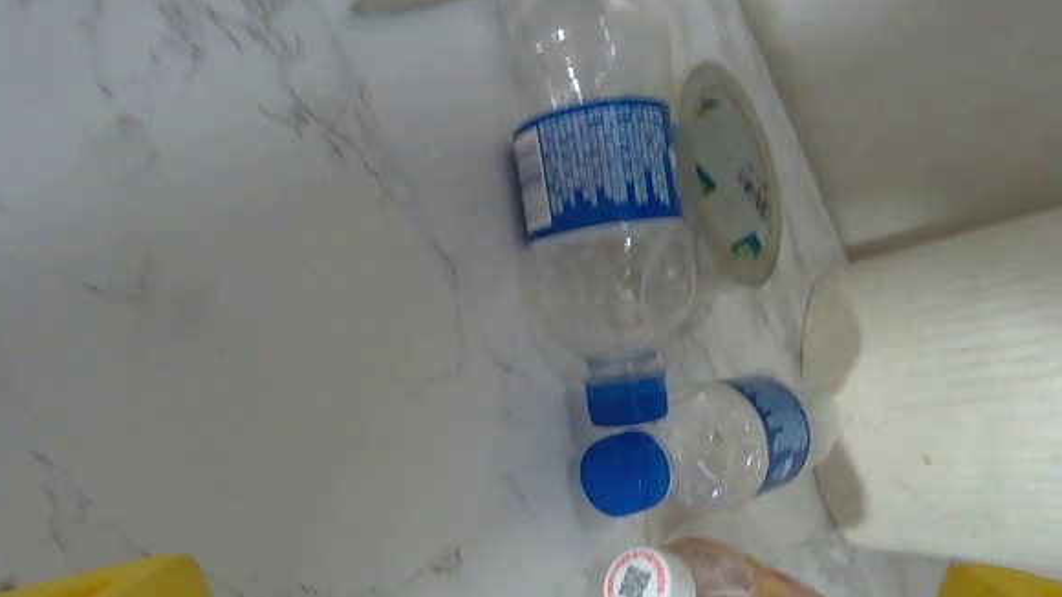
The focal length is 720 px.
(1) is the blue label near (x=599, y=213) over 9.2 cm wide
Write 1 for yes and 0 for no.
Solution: 0
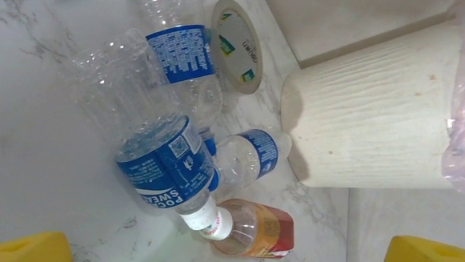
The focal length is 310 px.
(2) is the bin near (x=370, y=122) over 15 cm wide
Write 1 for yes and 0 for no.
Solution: 1
